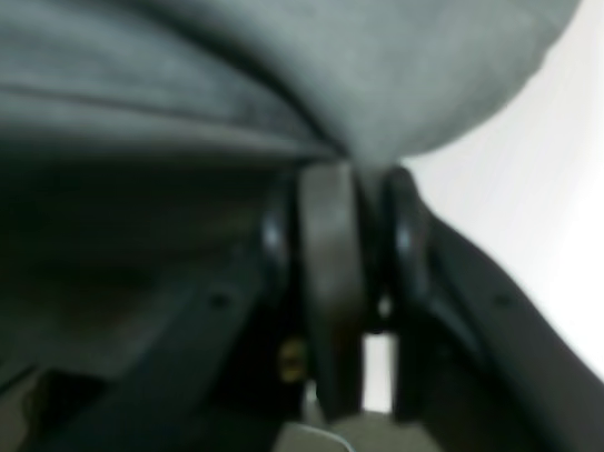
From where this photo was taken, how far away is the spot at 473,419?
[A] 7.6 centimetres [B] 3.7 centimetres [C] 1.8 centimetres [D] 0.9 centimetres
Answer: A
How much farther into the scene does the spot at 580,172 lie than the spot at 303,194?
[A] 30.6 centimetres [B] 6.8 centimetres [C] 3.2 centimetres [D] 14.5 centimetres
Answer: B
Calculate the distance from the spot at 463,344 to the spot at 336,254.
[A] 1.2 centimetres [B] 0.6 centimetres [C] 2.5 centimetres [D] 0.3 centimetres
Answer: C
